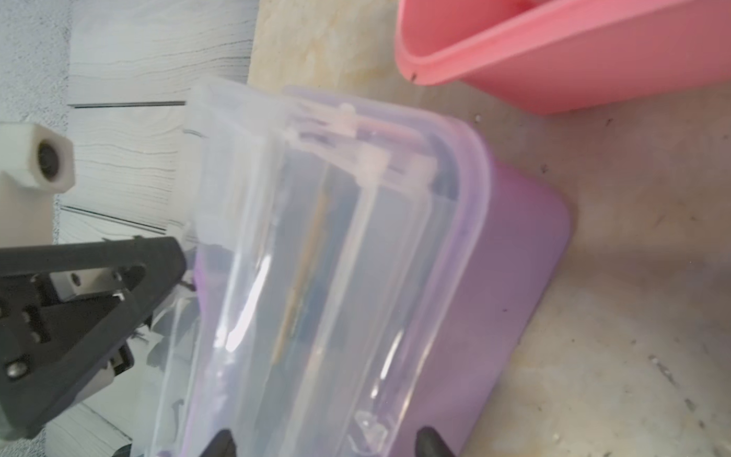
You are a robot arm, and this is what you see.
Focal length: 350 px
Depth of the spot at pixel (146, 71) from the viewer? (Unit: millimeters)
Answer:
Roughly 497 mm.
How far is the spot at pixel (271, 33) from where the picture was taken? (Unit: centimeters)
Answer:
It's roughly 41.6 cm from the lens.
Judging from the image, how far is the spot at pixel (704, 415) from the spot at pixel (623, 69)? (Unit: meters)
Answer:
About 0.096 m, straight-line.
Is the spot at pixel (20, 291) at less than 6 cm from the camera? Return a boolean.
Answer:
False
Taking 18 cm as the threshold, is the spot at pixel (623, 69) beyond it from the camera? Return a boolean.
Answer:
False
